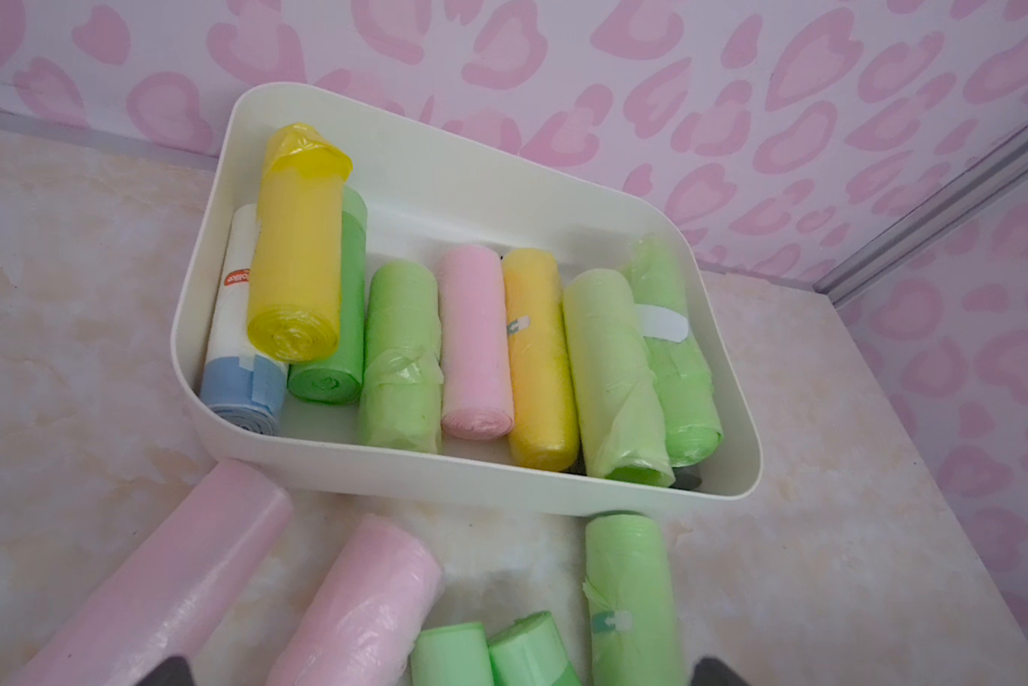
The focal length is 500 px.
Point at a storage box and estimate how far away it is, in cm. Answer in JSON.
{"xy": [449, 192], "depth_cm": 40.8}
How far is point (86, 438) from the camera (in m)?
0.267
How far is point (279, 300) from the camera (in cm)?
24.7
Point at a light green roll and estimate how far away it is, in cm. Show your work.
Pixel: (638, 660)
Edge pixels: (592, 661), (681, 652)
Apparent size = sqrt((681 - 592)^2 + (661 - 652)^2) = 89 px
True size: about 4.8 cm
Depth = focal length * true size / apparent size = 500 * 4.8 / 89 = 27.0 cm
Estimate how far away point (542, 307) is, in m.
0.360
